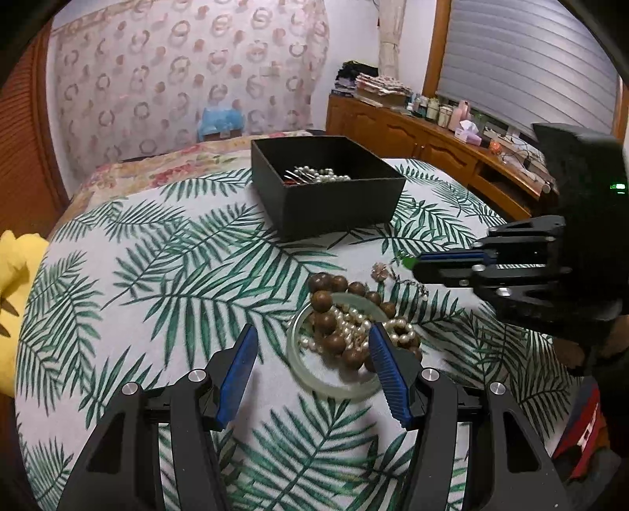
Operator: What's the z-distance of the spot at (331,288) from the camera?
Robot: 16.4 cm
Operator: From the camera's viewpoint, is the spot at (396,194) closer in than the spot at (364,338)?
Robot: no
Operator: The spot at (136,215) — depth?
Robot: 22.3 cm
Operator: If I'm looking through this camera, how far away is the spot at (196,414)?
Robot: 5.7 cm
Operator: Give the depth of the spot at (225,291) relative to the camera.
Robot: 17.2 cm
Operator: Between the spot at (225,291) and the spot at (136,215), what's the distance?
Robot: 17.2 cm
